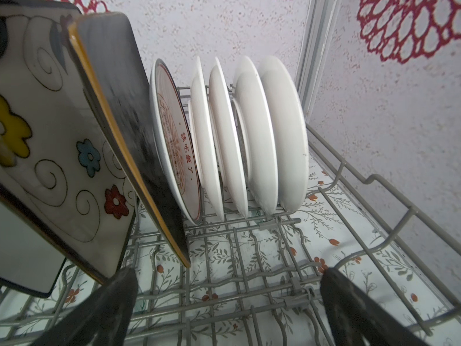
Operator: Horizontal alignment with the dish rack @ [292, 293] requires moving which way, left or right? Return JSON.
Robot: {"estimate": "right"}
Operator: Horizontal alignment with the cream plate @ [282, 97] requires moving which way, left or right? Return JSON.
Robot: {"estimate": "right"}
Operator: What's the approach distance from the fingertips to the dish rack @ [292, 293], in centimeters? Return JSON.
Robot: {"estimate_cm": 5.9}
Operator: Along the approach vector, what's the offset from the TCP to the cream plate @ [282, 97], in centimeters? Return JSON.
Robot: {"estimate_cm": 11.8}
